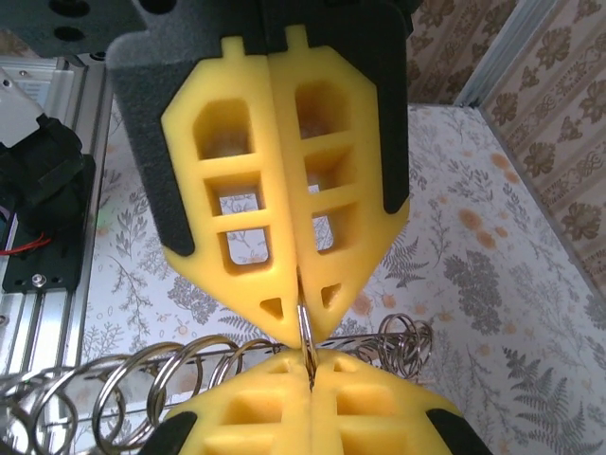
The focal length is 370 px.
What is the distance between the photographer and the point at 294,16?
63 millimetres

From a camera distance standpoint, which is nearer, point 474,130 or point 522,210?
point 522,210

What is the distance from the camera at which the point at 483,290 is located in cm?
52.7

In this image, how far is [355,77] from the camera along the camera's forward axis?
0.223 ft

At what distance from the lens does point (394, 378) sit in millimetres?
74

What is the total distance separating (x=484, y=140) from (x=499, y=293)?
0.337 meters

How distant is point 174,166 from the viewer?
2.60 inches

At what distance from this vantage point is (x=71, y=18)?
77mm

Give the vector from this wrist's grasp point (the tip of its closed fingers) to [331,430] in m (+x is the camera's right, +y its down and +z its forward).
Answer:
(0.003, -0.004, -0.035)

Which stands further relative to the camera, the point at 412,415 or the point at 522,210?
the point at 522,210

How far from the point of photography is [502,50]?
73.4cm

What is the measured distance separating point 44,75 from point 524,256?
812 mm

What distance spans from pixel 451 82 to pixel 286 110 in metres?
0.858

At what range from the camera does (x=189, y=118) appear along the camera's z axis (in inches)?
2.52

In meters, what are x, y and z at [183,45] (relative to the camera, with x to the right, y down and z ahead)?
(-0.020, -0.030, 0.061)

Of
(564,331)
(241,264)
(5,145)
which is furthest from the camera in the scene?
(564,331)

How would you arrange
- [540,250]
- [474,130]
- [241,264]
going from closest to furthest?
[241,264], [540,250], [474,130]

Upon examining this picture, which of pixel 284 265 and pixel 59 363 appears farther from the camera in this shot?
pixel 59 363

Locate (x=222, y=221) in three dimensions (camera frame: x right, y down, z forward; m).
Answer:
(-0.016, -0.001, 0.071)

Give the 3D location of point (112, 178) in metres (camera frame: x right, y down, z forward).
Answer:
(-0.266, -0.067, 0.505)

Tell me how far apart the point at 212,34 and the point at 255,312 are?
5.3cm

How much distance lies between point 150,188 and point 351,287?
4.6 centimetres

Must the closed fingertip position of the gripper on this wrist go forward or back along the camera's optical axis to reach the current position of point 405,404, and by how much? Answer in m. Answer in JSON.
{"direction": "back", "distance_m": 0.028}

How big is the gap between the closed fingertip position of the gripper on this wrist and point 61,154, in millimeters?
375

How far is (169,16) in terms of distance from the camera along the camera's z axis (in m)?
0.060

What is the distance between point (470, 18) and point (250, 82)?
785 millimetres

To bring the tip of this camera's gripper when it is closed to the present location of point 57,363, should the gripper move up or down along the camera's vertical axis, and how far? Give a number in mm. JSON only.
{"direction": "down", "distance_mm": 103}
